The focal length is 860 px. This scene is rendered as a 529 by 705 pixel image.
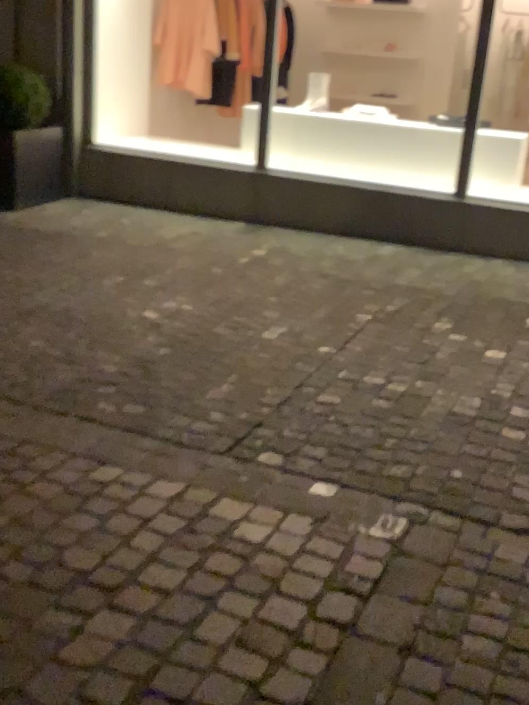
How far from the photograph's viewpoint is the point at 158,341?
13.2ft

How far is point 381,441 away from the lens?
3187 millimetres

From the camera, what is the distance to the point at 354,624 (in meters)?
2.18

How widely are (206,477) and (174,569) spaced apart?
1.81 feet

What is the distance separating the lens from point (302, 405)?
346cm

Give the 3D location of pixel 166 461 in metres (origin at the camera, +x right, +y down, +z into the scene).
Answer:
(-0.33, 0.37, 2.97)

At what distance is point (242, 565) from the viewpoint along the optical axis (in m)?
2.39

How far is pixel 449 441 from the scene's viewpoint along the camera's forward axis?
3206 mm

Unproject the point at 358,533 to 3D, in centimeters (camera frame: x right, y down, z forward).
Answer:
(28, 54, 259)

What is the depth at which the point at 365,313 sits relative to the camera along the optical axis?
4535mm

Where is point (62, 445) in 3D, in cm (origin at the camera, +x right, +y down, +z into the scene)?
(-70, 32, 303)

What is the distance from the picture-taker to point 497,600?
2291 mm

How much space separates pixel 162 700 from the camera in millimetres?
1881
